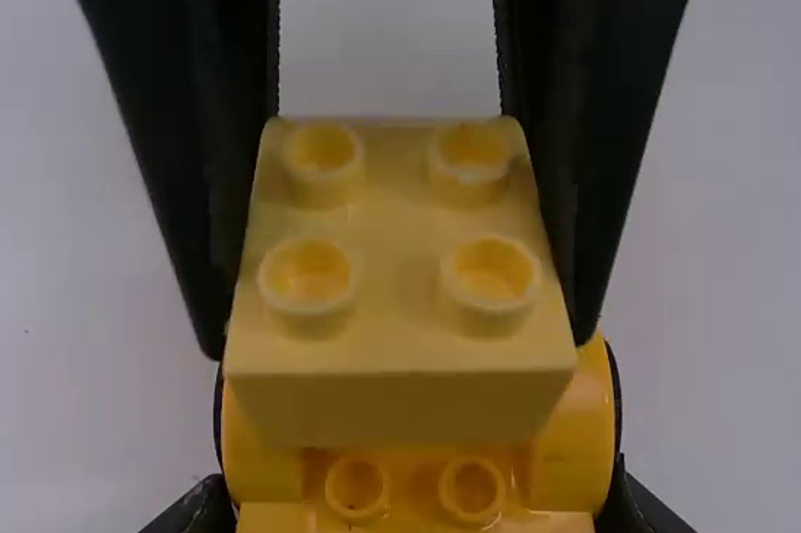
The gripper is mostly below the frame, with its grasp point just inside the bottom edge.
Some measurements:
**Move the end effector until it points at the pale yellow two-by-two block located at (399,267) — how far in each direction, sideways and vertical? A rough figure will do. Tell me briefly.**
I'd say 0 in left and 2 in up.

